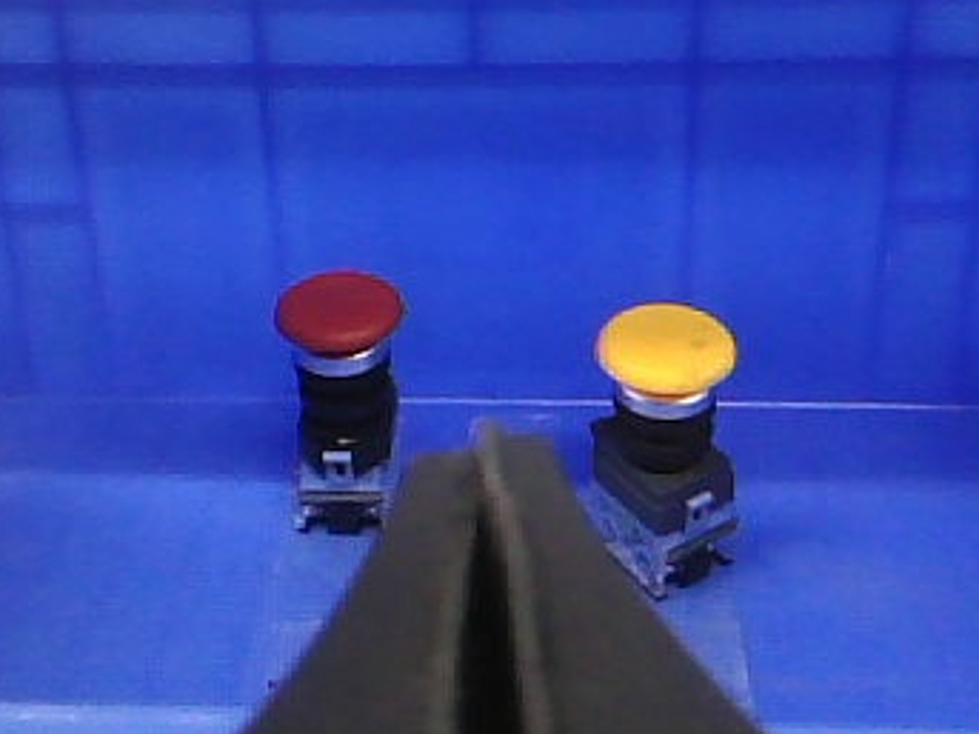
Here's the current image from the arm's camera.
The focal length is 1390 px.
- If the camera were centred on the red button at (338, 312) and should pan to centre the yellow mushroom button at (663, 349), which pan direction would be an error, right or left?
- Left.
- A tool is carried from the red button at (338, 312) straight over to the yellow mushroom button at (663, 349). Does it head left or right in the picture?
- Right.
